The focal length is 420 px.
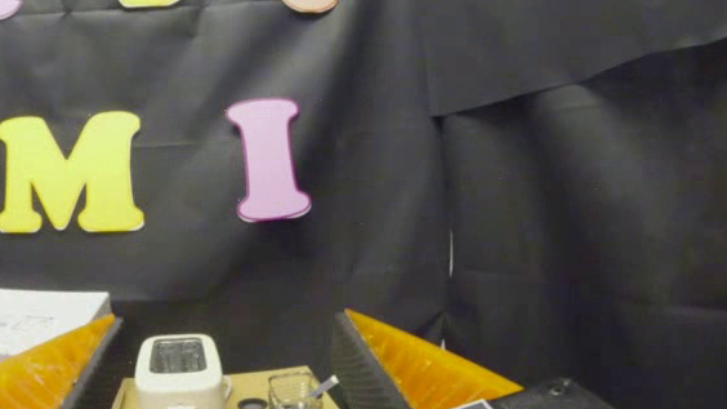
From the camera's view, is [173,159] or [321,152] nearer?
[173,159]

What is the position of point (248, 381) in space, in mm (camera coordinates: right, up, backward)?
(-219, -451, -820)

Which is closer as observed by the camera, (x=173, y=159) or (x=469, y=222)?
(x=173, y=159)

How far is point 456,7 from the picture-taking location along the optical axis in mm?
879

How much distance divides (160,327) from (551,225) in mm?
856

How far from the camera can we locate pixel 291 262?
3.067ft

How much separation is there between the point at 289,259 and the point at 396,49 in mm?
645

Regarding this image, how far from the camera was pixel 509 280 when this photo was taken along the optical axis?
0.843 metres

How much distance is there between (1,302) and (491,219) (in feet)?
3.180

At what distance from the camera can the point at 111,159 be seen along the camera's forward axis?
2.544 feet

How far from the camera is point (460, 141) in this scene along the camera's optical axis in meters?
0.947

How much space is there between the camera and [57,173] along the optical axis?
0.719 m

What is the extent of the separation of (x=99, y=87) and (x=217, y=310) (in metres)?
0.657

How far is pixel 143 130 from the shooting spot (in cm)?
80.7

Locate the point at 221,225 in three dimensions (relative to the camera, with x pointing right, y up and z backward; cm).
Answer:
(-31.0, -5.5, -86.6)

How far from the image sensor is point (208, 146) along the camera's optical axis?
859 millimetres

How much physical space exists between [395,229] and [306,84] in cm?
44.0

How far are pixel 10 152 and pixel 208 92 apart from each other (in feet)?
1.652

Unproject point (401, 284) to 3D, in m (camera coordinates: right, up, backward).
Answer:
(0.103, -0.221, -1.007)

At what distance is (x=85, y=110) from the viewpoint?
0.749m
